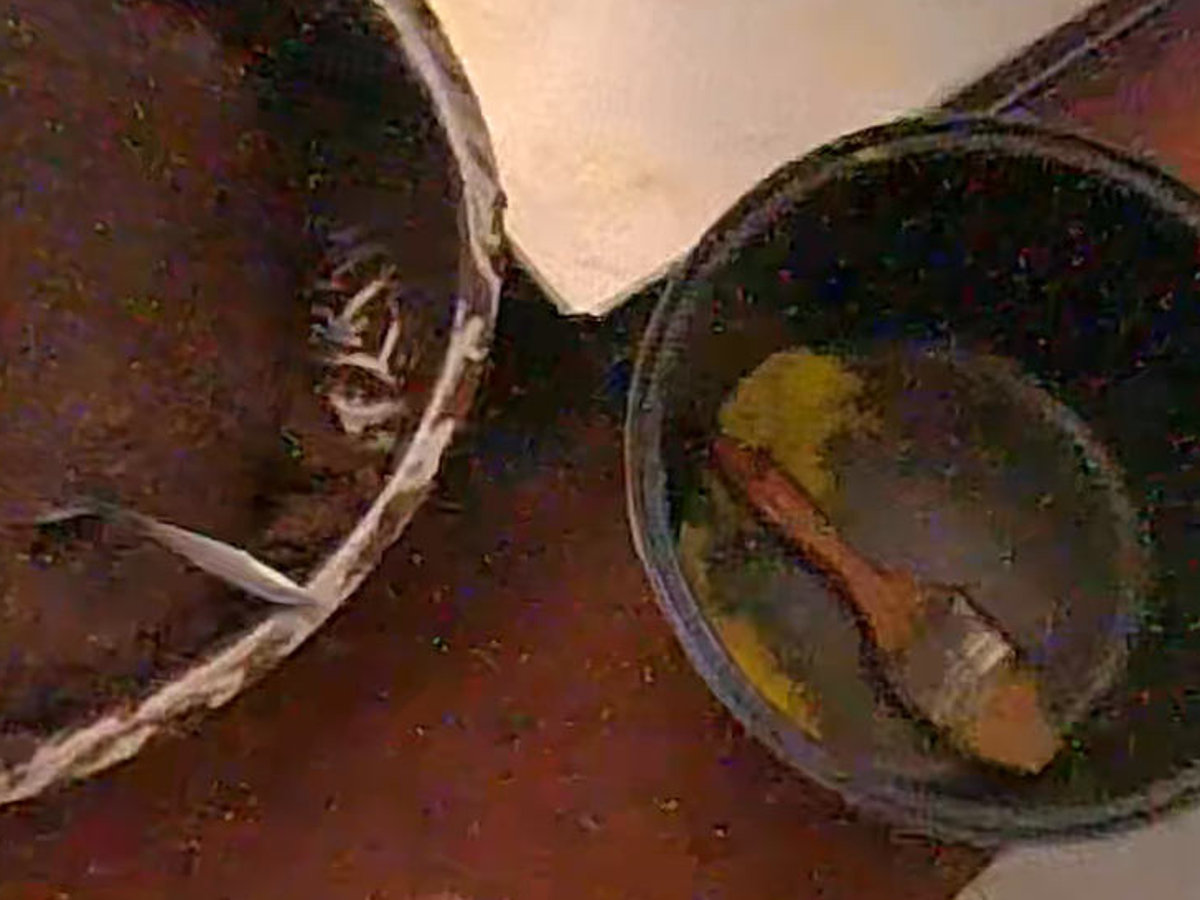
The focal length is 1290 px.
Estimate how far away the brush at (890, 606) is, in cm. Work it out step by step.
Opposite edges: (716, 438), (1045, 767)
Real size parallel to the image plane ≈ 18.8 cm
Size in the image = √((1045 − 716)² + (767 − 438)²) = 465 px
Distance = focal length × real size / size in the image = 1290 × 18.8 / 465 = 52.2 cm
